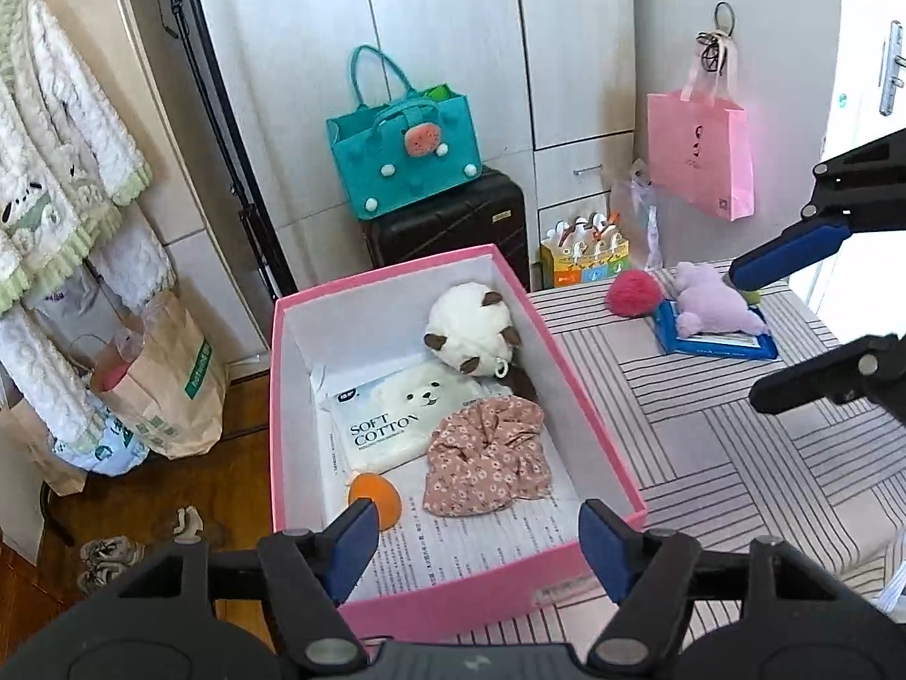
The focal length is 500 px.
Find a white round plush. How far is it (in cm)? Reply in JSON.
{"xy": [472, 327], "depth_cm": 41.4}
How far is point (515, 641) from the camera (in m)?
0.309
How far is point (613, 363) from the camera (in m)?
0.471
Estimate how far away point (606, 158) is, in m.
1.292
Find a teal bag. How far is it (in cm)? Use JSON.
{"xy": [406, 150], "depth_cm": 89.9}
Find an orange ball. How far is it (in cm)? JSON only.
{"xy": [369, 486], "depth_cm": 36.7}
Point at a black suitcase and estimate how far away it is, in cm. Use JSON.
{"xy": [483, 210], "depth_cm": 101.7}
